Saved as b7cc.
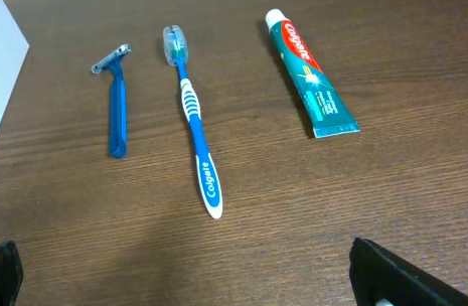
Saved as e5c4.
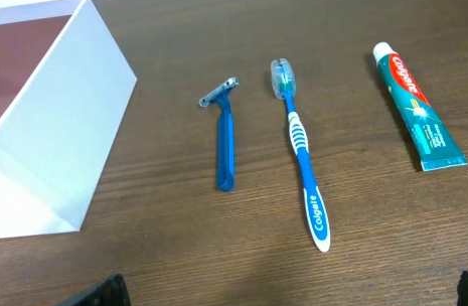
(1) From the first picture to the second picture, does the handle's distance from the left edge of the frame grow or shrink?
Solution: grow
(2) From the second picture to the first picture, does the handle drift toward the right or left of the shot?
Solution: left
